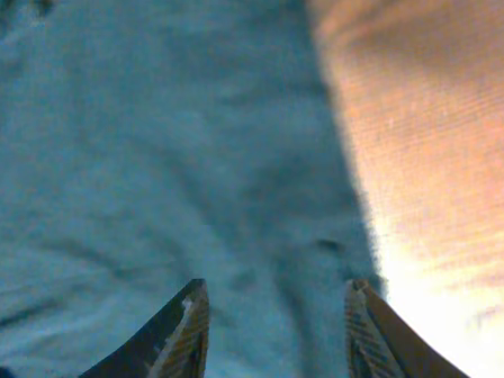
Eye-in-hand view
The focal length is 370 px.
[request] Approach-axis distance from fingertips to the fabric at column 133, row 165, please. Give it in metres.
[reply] 0.157
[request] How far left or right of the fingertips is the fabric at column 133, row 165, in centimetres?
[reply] 9.8 to the left
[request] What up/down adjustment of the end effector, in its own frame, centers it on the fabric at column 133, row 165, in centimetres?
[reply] 2.7 down
